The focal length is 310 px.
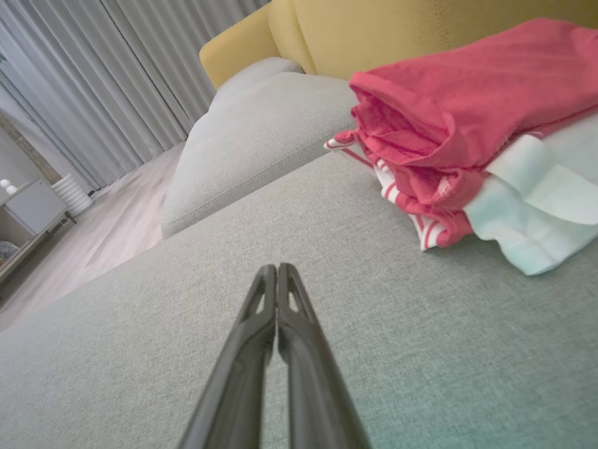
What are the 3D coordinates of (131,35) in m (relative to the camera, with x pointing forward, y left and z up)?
(3.023, 1.675, 1.891)

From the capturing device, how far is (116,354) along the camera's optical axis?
231mm

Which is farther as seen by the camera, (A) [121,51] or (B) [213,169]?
(A) [121,51]

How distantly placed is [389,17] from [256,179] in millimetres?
366

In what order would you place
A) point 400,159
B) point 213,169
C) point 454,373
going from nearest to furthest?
point 454,373 → point 400,159 → point 213,169

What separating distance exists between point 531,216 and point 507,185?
0.066 feet

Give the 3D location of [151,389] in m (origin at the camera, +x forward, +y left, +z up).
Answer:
(0.188, 0.099, -0.110)

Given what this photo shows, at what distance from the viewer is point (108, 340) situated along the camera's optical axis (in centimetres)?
25.0

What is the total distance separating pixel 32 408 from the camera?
0.727 feet

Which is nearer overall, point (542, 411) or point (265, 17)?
point (542, 411)

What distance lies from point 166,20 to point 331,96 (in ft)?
10.61

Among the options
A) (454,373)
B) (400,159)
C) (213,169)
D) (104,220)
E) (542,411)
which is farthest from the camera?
(104,220)

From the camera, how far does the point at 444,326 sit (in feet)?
0.50

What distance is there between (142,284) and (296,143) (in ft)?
1.27

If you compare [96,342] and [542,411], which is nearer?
[542,411]

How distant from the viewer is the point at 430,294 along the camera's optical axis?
0.555ft

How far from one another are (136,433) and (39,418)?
11.8 centimetres

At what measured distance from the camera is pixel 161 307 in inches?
10.11

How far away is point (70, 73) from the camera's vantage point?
306.0cm

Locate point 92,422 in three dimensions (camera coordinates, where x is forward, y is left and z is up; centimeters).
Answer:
(18.5, 14.2, -13.6)

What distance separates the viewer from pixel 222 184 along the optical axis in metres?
0.59

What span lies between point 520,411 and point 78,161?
434.3 centimetres

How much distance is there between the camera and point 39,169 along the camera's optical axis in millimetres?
2820
